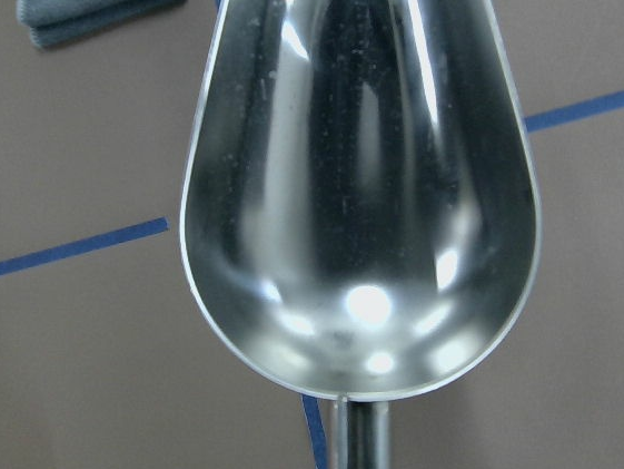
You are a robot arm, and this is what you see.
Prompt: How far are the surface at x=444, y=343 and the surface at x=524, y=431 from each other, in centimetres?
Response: 19.1 cm.

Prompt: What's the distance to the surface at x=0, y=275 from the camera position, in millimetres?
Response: 375 mm.

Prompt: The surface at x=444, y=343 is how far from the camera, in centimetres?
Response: 15.7 cm.

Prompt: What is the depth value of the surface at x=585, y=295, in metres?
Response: 0.305 m.

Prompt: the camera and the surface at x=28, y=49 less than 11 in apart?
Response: No.

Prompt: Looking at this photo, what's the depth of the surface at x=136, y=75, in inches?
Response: 14.4 in.

